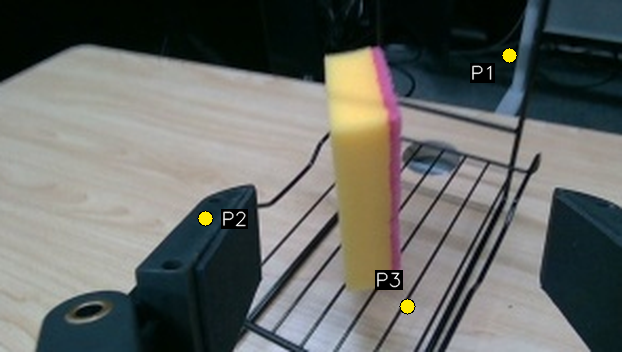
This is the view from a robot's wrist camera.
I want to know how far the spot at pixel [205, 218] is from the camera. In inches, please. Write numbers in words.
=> three inches
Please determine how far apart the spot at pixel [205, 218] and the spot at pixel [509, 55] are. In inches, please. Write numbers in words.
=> seventy-six inches
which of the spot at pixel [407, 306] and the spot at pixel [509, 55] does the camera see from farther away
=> the spot at pixel [509, 55]
